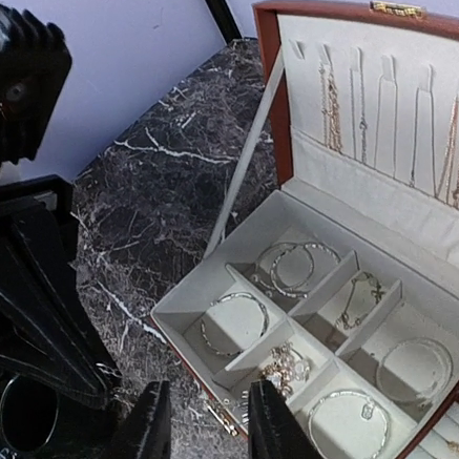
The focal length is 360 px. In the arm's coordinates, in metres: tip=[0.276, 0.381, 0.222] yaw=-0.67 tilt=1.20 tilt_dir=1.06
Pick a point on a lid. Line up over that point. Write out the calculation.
Lid: at (413, 121)
Going straight down, the gripper lands at: (312, 439)
Error right in the image: about 0.116 m
Error up in the image: about 0.151 m
Image right, in the arm's axes = (cos(yaw), sin(yaw)) = (cos(-0.67), sin(-0.67)) = (0.784, -0.621)
Image up, in the arm's axes = (-sin(yaw), cos(yaw)) = (0.621, 0.784)
Move = error right * image right + error up * image up = 0.116 * (0.784, -0.621) + 0.151 * (0.621, 0.784) = (0.185, 0.046) m
Goal = tip + move = (0.276, 0.381) + (0.185, 0.046) = (0.461, 0.427) m
Distance to move = sqrt(0.185^2 + 0.046^2) = 0.191 m
Lined up before the move (within 0.02 m)? 0.191 >= 0.02, so no
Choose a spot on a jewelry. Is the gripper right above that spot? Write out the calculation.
Jewelry: at (237, 294)
Going straight down, the gripper lands at: (312, 439)
Error right in the image: about -0.055 m
Error up in the image: about 0.147 m
Image right, in the arm's axes = (cos(yaw), sin(yaw)) = (cos(-0.67), sin(-0.67)) = (0.784, -0.621)
Image up, in the arm's axes = (-sin(yaw), cos(yaw)) = (0.621, 0.784)
Move = error right * image right + error up * image up = -0.055 * (0.784, -0.621) + 0.147 * (0.621, 0.784) = (0.048, 0.149) m
Goal = tip + move = (0.276, 0.381) + (0.048, 0.149) = (0.324, 0.530) m
Distance to move = sqrt(0.048^2 + 0.149^2) = 0.157 m
Lined up (within 0.02 m)? 0.157 >= 0.02, so no
